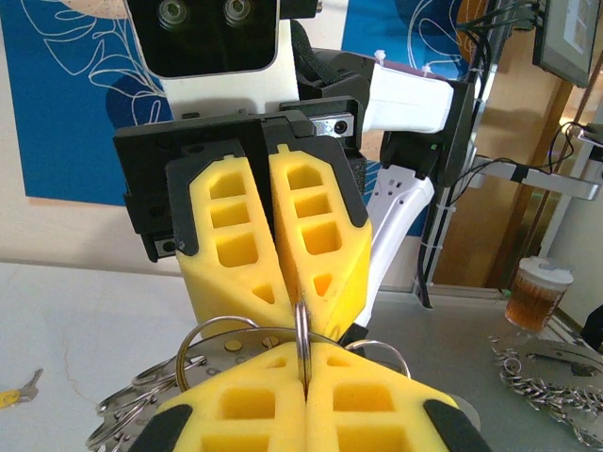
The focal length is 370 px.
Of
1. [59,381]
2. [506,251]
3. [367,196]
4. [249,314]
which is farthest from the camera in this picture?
[506,251]

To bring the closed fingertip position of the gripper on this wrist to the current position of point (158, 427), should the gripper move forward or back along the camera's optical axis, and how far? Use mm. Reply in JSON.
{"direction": "back", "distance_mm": 36}

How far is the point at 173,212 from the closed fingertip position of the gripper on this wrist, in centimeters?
5.7

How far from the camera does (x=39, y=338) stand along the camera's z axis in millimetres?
531

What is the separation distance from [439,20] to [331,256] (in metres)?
0.67

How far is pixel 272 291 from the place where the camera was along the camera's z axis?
0.09 meters

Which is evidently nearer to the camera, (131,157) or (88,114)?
(131,157)

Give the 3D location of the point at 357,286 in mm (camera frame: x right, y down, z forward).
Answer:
(16, 17, 105)

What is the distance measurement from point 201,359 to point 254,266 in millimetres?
34

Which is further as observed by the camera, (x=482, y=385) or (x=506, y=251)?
(x=506, y=251)

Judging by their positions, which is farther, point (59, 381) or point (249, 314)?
point (59, 381)

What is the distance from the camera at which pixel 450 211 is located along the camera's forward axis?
719mm

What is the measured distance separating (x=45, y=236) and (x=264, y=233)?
2.560 feet

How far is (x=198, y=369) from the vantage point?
106 mm

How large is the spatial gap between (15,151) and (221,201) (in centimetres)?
73.8

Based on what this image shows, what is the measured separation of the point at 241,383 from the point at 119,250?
75.1cm

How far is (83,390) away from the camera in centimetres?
46.2

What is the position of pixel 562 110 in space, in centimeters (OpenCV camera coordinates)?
(61.1, -27.0, 86.1)

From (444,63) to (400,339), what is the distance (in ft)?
1.61

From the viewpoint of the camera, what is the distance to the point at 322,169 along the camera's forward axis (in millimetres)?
121

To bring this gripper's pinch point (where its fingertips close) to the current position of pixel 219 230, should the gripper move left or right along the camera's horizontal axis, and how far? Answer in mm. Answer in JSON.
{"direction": "left", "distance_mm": 25}

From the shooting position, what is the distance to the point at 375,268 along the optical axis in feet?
1.43

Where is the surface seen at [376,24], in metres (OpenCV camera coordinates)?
(0.125, -0.338, 0.616)

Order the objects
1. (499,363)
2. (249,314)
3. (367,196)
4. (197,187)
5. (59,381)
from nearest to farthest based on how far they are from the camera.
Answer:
(249,314) → (197,187) → (59,381) → (499,363) → (367,196)

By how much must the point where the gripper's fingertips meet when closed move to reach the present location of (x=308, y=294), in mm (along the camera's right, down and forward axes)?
(0, -17, 1)

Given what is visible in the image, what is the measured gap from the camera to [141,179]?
0.448ft

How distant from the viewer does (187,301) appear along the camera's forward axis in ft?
2.17
